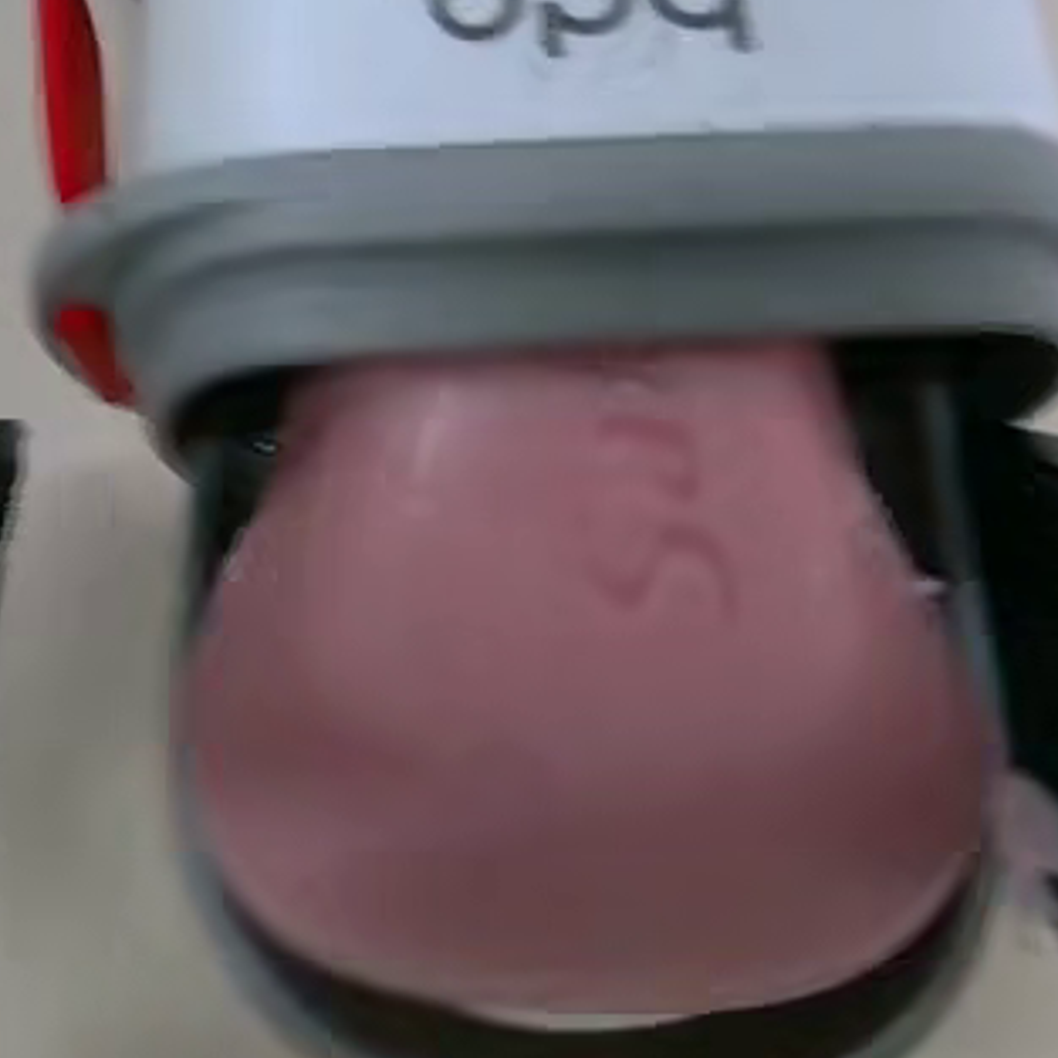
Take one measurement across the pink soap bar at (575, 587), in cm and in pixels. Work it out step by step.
Real size ≈ 3.5 cm
Edge pixels: (568, 352), (589, 1011)
Apparent size = √((589 − 568)² + (1011 − 352)²) = 659 px
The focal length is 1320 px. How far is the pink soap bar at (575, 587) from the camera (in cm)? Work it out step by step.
Distance = focal length × real size ÷ apparent size = 1320 × 3.5 ÷ 659 = 7.0 cm
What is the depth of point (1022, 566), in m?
0.084
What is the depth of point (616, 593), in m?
0.067
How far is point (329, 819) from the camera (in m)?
0.072
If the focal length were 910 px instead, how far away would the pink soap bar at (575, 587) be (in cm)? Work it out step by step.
Distance = focal length × real size ÷ apparent size = 910 × 3.5 ÷ 659 = 4.8 cm
